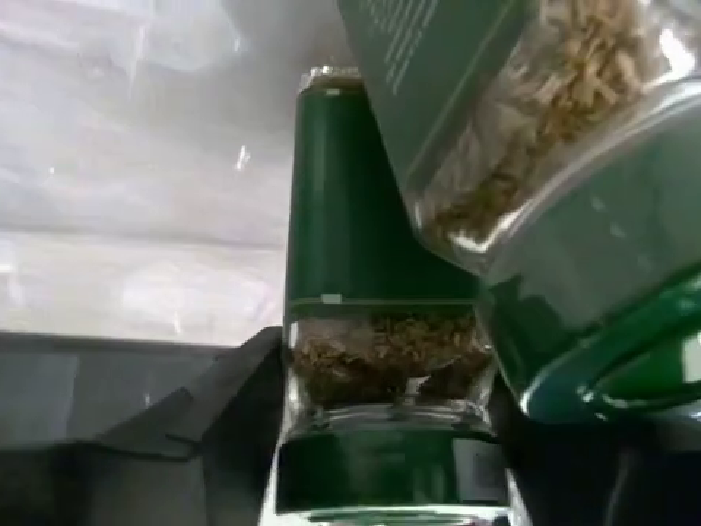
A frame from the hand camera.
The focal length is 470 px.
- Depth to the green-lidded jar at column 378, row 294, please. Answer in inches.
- 3.5 inches
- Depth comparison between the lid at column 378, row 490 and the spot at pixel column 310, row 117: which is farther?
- the spot at pixel column 310, row 117
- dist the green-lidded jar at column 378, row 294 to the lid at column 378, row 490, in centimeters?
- 3.3 centimeters
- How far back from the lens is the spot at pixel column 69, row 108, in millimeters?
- 134 millimeters
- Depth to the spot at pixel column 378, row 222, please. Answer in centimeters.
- 9.2 centimeters
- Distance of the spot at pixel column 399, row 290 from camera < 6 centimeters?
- no
